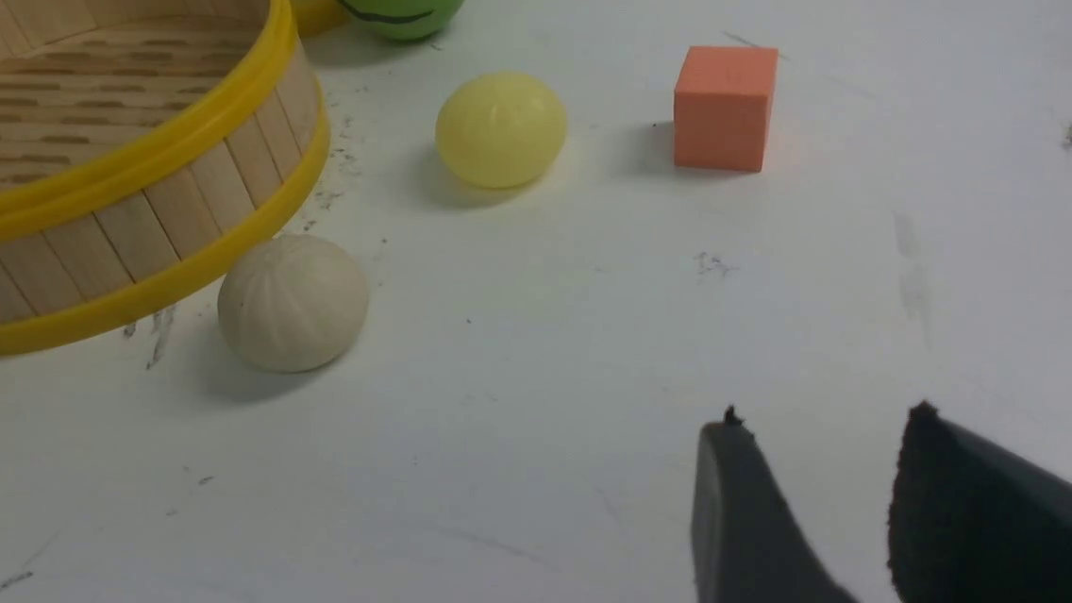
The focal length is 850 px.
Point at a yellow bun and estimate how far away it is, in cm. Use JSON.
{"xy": [502, 127], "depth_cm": 34.0}
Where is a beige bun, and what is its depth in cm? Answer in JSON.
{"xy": [293, 300], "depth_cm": 29.0}
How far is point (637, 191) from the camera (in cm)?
34.6
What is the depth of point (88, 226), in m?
0.311
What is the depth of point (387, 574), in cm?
24.9
